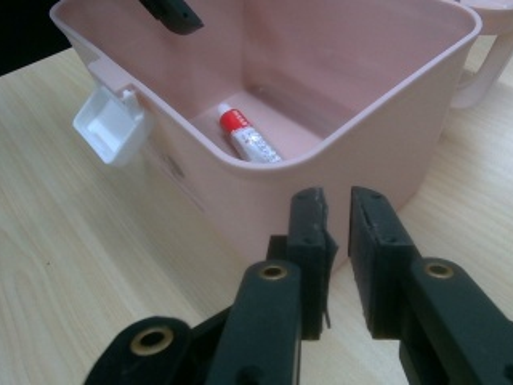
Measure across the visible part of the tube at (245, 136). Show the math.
Actual size ≈ 2.2 cm
Endpoints: (235, 146), (254, 129)
Size in the image = sqrt((254 - 235)^2 + (146 - 129)^2) = 25 px
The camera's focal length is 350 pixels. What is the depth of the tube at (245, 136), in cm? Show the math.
Depth = focal length * actual size / size in the image = 350 * 2.2 / 25 = 30.8 cm
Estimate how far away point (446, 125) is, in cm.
31.5
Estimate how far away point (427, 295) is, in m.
0.062
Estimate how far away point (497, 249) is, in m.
0.237
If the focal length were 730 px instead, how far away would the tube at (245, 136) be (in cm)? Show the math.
Depth = focal length * actual size / size in the image = 730 * 2.2 / 25 = 64.2 cm
